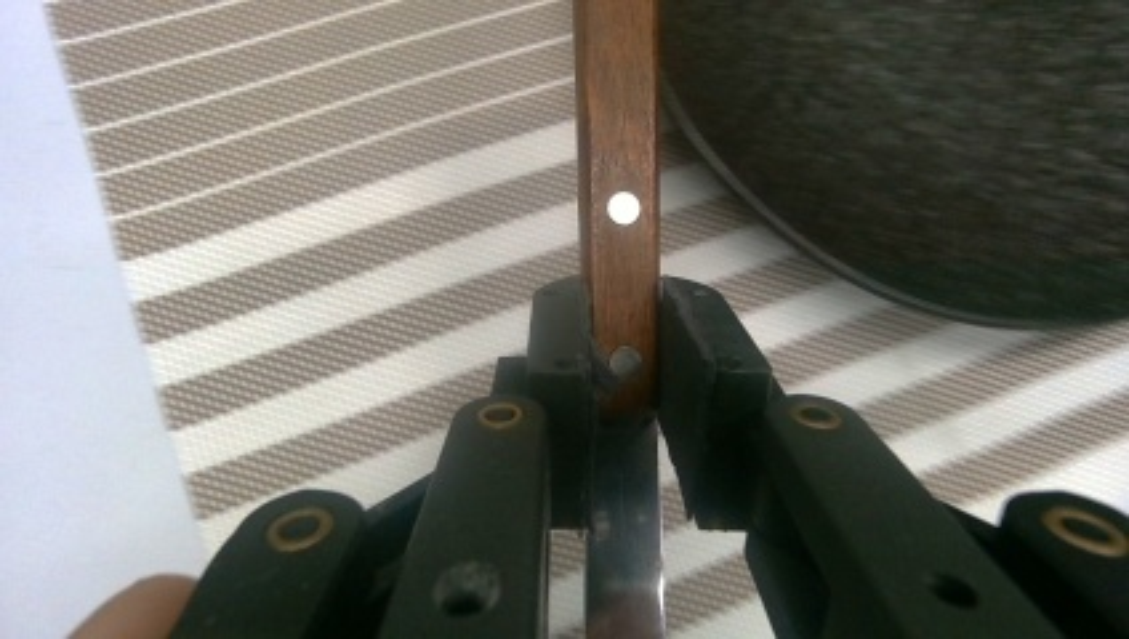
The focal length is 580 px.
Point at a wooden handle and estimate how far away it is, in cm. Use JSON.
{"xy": [621, 240], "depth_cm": 9.8}
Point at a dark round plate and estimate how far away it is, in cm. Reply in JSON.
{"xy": [911, 126], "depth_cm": 16.1}
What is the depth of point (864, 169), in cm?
15.3
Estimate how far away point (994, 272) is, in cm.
14.7
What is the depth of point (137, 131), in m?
0.152
